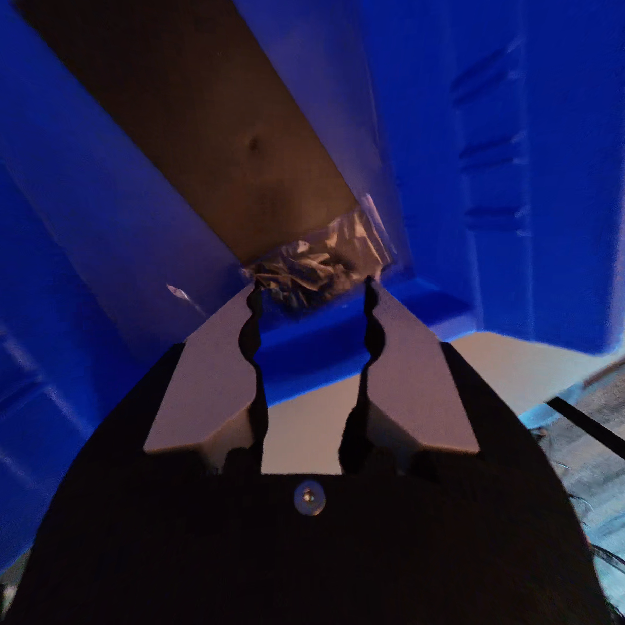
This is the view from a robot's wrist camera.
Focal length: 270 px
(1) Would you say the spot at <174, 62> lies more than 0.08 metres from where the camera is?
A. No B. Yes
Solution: B. Yes
